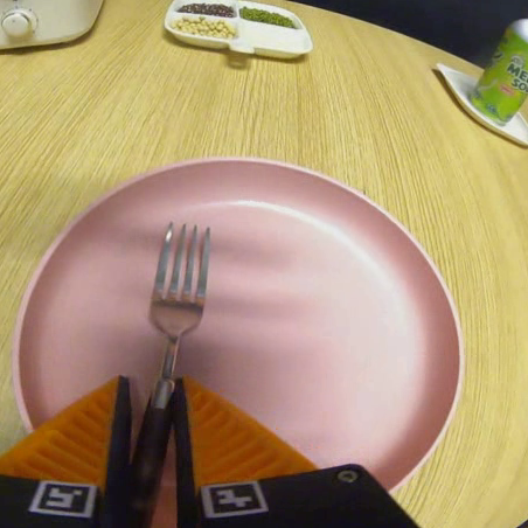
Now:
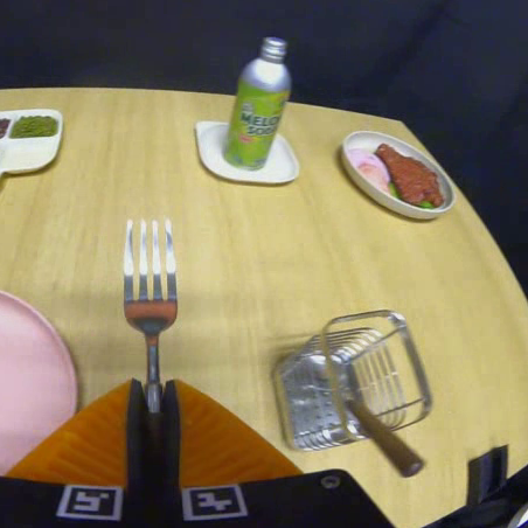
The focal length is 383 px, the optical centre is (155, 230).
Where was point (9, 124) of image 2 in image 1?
[233, 10]
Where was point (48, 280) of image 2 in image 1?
[354, 185]
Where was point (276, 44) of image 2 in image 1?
out of view
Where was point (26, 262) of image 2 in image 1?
[317, 155]
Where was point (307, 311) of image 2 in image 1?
out of view
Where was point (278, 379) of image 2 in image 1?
out of view
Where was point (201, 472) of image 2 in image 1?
on the gripper
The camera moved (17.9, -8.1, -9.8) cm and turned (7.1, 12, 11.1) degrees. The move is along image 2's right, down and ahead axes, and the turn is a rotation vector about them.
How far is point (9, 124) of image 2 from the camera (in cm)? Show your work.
Match in image 1: (233, 10)
Lens distortion: too large to triangulate
Depth by eye ≈ 52.7 cm
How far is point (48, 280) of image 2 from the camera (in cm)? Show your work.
Match in image 1: (354, 185)
Lens distortion: too large to triangulate
Depth by eye ≈ 35.6 cm
